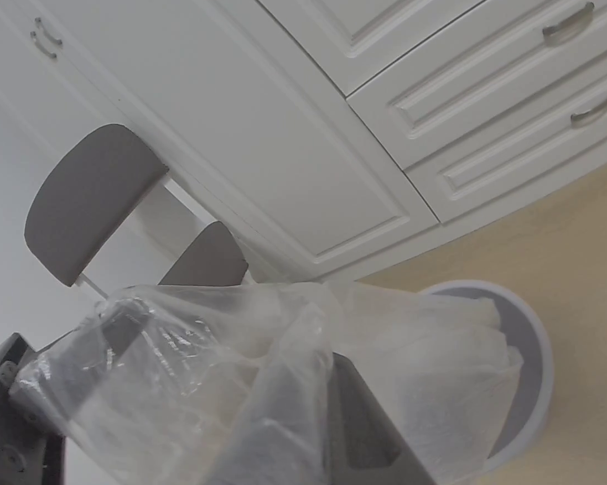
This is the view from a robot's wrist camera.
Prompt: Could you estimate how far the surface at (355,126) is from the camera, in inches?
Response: The surface at (355,126) sits about 19.6 inches away.

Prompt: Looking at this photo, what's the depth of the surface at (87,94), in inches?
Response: Approximately 21.2 inches.

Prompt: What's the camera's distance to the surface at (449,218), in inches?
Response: Its depth is about 24.1 inches.

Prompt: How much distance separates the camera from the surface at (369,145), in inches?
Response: Its depth is about 20.5 inches.

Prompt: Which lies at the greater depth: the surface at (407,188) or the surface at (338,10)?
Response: the surface at (407,188)

